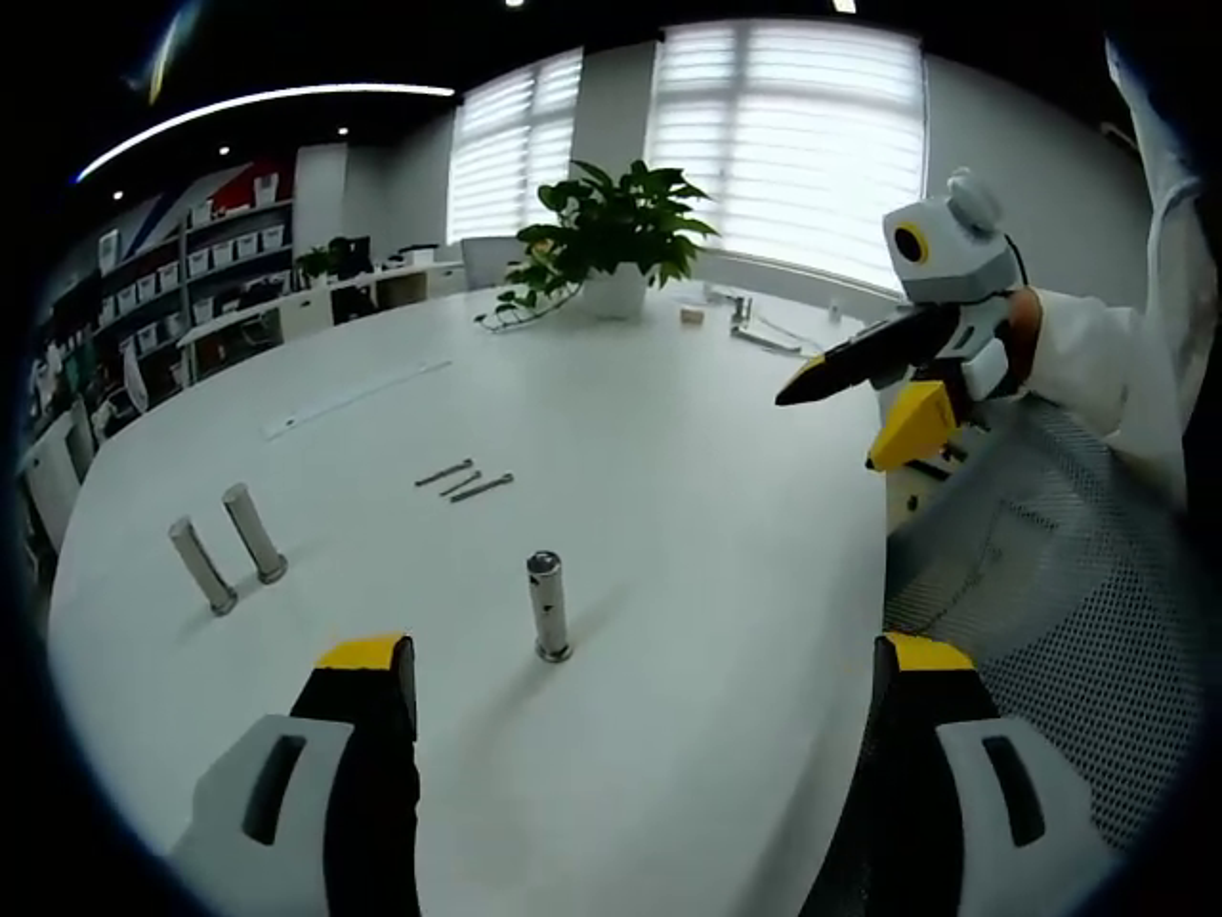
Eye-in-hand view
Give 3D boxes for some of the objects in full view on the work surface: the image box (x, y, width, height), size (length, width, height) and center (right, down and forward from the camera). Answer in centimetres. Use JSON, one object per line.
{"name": "silver metal cylinder", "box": [527, 550, 44, 113], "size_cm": [1.6, 0.9, 6.4], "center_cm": [-2.7, 6.8, 16.3]}

